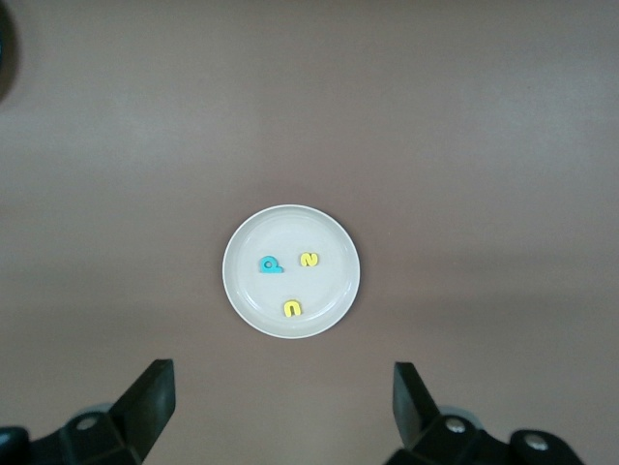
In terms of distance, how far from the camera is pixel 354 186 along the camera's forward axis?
543mm

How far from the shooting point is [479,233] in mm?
548

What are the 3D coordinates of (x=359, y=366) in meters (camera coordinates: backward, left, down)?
(-0.584, -0.074, 0.207)

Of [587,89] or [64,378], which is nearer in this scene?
[587,89]

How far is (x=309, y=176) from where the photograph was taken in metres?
0.54

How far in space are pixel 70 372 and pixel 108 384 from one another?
2.56 inches

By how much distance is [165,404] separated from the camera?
0.14 m

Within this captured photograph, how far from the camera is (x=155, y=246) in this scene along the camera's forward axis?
565 millimetres

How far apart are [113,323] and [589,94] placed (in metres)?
0.78

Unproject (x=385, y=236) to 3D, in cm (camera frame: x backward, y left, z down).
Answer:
(-55.2, -10.8, 0.4)

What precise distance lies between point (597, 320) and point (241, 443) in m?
0.59

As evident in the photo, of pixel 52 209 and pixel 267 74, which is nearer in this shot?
pixel 267 74

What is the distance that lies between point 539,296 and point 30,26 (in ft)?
2.74

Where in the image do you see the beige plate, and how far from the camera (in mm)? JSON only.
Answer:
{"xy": [252, 291], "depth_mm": 563}

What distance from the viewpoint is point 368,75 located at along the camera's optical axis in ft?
1.71

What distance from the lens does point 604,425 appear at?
23.01 inches

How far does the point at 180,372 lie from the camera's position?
594mm

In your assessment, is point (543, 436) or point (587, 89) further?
point (587, 89)
